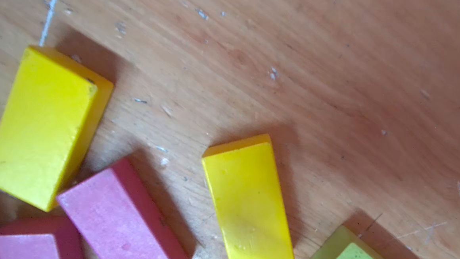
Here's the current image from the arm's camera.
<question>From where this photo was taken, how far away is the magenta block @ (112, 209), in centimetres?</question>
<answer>The magenta block @ (112, 209) sits 12 centimetres from the camera.</answer>
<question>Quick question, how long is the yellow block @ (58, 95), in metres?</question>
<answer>The estimated length of the yellow block @ (58, 95) is 0.06 metres.</answer>
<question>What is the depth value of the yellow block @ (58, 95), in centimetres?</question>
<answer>Seen from the camera, the yellow block @ (58, 95) lies at a depth of 10 centimetres.</answer>
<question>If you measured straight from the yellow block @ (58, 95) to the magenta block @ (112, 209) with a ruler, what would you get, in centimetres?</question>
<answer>The actual distance between the yellow block @ (58, 95) and the magenta block @ (112, 209) is close to 5 centimetres.</answer>
